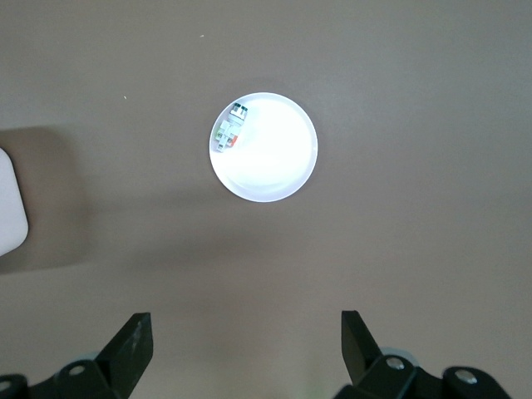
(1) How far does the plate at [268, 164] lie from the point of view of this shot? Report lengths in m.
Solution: 0.568
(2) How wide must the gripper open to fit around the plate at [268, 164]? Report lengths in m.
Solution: 0.184
